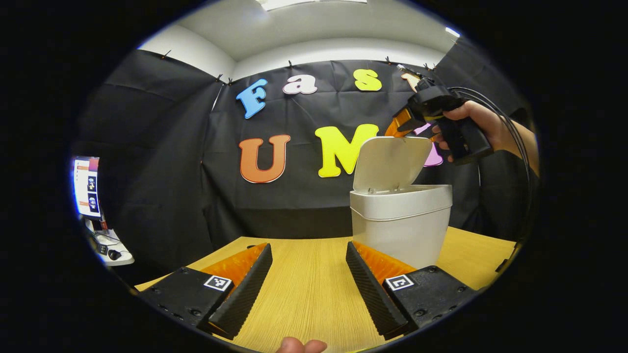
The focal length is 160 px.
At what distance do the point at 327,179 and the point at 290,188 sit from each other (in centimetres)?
18.7

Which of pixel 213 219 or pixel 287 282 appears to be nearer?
pixel 287 282

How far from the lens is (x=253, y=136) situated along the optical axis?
0.811 meters

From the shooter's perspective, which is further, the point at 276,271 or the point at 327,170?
the point at 327,170

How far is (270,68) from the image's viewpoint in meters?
0.861

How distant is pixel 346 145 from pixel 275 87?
2.061 feet

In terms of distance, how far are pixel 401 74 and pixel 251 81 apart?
3.588 feet

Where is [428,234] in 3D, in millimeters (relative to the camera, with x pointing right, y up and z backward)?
(202, -107, -201)

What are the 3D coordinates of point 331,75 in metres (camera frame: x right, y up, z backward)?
(0.126, 0.773, -0.802)

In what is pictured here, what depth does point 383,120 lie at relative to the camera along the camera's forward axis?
76.3cm

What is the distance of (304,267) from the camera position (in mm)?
413

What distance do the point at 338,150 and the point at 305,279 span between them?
64.4 cm

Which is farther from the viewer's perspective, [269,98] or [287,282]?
[269,98]

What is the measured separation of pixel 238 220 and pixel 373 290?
853mm

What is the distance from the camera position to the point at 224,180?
0.768 m

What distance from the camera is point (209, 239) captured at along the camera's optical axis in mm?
719

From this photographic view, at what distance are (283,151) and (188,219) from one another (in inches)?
26.43

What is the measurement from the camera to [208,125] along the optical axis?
77.1 centimetres

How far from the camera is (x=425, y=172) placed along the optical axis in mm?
678

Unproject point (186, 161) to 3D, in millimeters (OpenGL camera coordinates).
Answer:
(-674, 115, -639)

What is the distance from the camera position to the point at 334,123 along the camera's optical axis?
774mm
